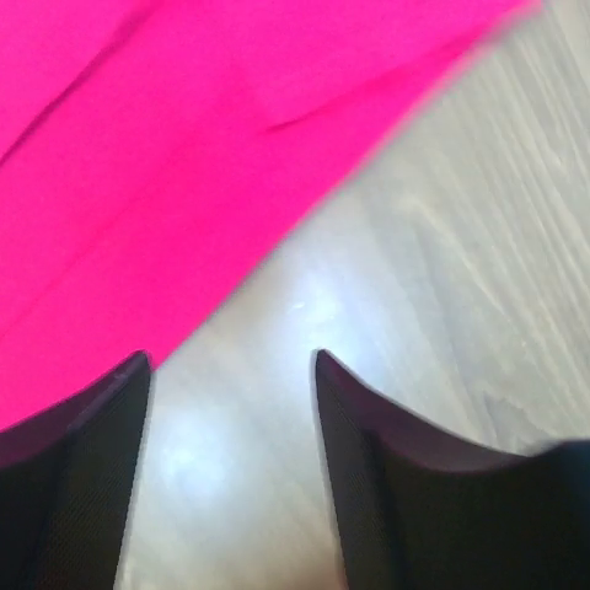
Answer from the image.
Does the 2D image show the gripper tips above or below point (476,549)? In the 2D image, the gripper tips are above point (476,549).
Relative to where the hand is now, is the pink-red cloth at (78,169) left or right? Confirmed: left.
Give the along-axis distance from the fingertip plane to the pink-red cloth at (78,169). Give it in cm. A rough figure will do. Approximately 16 cm.
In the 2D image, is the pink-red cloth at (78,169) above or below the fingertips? In the 2D image, the pink-red cloth at (78,169) is above the fingertips.
